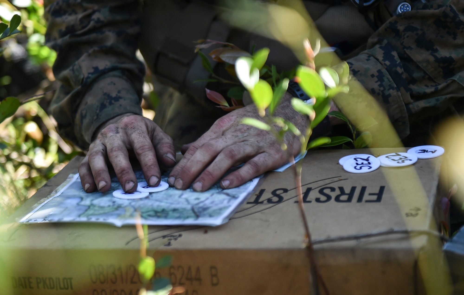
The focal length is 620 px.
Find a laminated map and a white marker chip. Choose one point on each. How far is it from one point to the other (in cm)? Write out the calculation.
Laminated map: pixel (147, 206), depth: about 69.0 cm
White marker chip: pixel (397, 159), depth: about 72.9 cm
Offset across the image: about 29.4 cm
Depth offset = 72.9 - 69.0 = 3.9 cm
Distance = sqrt(offset across the image^2 + depth offset^2) = sqrt(29.4^2 + 3.9^2) = 29.7 cm
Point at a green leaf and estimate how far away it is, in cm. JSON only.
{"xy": [278, 94], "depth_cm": 50.6}
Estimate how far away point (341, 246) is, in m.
0.579
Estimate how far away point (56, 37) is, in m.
1.071
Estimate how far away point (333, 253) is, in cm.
57.9
